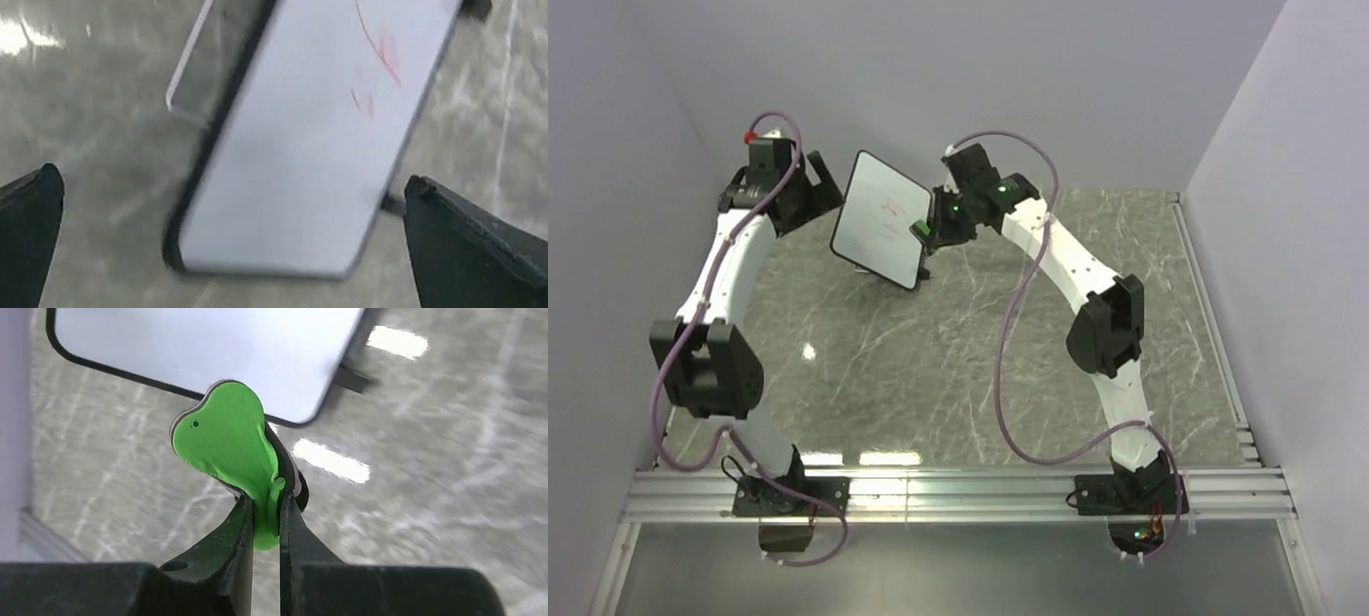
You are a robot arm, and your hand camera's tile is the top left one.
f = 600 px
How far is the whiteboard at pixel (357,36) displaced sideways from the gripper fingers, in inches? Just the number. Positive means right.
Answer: +2
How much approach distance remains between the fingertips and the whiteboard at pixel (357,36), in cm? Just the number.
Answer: 13
